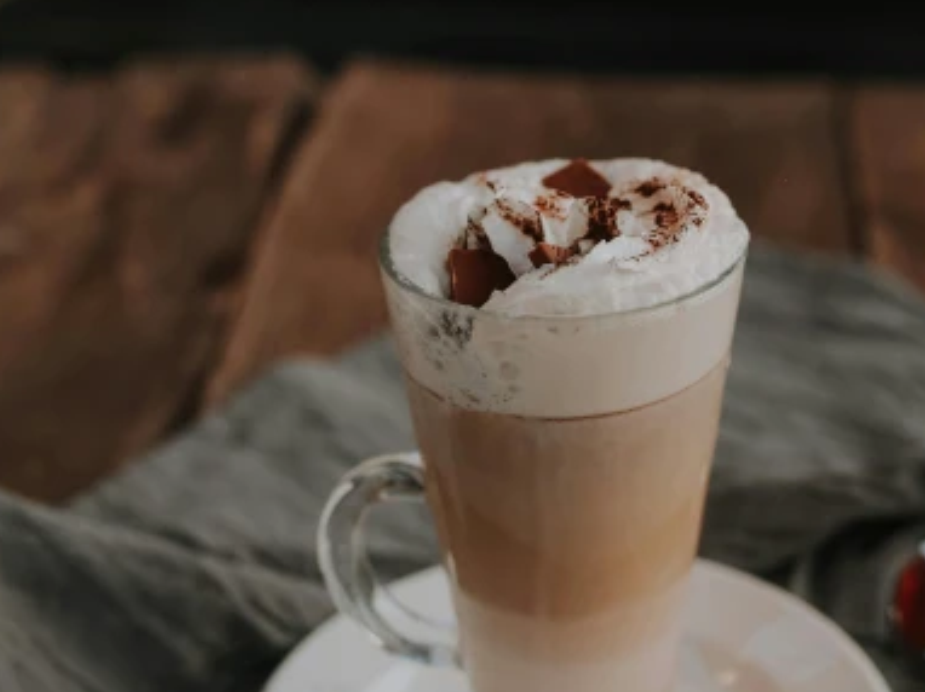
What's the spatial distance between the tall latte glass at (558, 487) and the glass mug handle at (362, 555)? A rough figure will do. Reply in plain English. Approximately 6 cm.
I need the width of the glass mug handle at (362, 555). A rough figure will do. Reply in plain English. 3 cm or so.
